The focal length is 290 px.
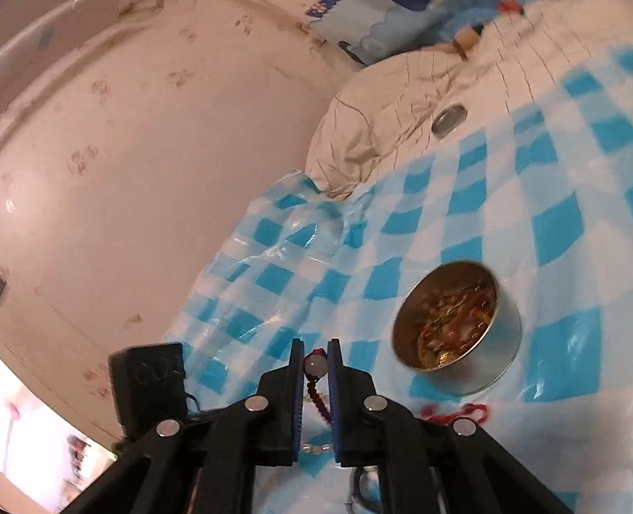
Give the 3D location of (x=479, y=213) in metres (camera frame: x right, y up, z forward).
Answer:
(0.181, 0.052, 0.278)

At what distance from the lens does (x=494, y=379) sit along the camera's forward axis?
0.156 metres

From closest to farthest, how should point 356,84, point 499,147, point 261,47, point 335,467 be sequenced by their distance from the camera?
point 335,467 < point 499,147 < point 356,84 < point 261,47

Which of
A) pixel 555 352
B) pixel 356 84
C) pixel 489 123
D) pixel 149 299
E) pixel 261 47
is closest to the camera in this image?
pixel 555 352

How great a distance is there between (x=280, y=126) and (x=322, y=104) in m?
0.273

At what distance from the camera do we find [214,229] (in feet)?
2.920

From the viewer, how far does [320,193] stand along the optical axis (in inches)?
28.33

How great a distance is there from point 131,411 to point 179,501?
0.584 ft

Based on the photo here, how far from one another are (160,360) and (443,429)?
24.4cm

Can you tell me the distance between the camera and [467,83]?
0.535 meters

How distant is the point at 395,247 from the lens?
369 mm

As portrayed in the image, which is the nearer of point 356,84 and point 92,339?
point 92,339

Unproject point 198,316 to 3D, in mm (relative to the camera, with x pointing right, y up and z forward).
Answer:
(-244, -119, 545)

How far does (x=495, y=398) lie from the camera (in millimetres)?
147

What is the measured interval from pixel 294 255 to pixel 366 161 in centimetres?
40.0

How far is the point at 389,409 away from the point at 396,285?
0.259m

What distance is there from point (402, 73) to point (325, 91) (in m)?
0.452

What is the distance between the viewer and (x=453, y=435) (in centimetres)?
5.9

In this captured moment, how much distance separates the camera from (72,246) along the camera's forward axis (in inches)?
26.28

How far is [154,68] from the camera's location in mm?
877

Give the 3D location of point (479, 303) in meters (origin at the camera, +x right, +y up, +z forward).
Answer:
(0.133, -0.036, 0.204)

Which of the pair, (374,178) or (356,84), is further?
(356,84)

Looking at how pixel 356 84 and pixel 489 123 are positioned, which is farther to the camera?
pixel 356 84
